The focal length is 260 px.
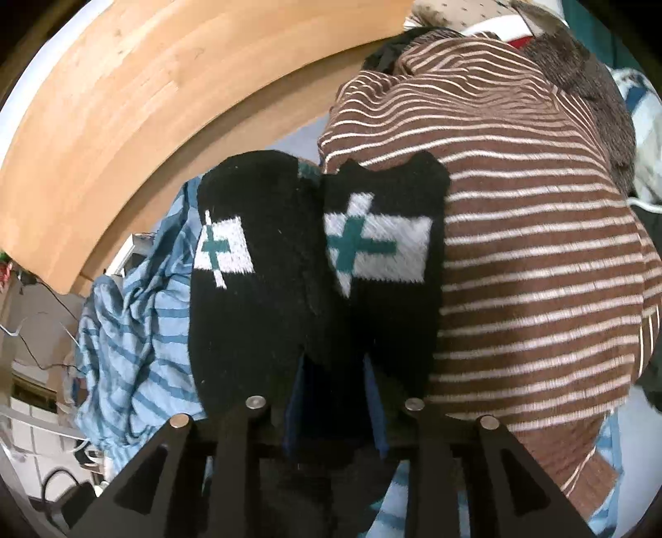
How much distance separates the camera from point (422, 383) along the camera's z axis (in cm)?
11.0

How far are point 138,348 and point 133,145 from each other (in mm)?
342

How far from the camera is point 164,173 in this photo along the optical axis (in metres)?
0.380

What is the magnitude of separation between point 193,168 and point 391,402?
0.507 metres

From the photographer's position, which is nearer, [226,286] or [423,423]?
[423,423]

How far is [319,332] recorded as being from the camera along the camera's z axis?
0.350 ft

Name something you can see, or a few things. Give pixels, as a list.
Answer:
- wooden board (124, 104)
- floor (22, 438)

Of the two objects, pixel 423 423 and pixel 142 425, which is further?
pixel 142 425

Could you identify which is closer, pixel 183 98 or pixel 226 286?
pixel 226 286

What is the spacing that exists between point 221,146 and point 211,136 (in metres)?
0.030

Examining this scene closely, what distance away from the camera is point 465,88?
15.2 cm

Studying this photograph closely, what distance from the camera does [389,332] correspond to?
0.113 meters

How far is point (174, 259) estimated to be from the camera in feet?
1.061

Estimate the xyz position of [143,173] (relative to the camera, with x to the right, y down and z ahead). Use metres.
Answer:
(-0.347, -0.204, 0.343)

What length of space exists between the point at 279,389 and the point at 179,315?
0.881ft

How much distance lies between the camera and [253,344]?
0.118 meters

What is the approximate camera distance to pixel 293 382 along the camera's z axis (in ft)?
0.282

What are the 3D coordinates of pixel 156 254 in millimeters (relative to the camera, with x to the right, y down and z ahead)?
(-261, -44, 314)
